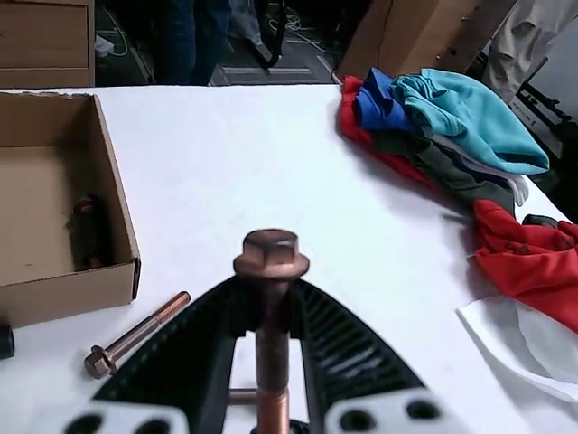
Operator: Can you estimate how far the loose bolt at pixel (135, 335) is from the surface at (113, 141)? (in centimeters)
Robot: 19.3 centimeters
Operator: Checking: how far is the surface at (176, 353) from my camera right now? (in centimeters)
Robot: 9.4 centimeters
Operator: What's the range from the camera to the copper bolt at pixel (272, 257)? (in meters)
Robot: 0.116 meters
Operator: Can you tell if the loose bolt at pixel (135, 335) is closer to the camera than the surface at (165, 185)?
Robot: Yes
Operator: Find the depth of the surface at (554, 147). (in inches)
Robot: 98.8 inches
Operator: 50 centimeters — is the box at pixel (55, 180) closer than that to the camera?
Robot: Yes
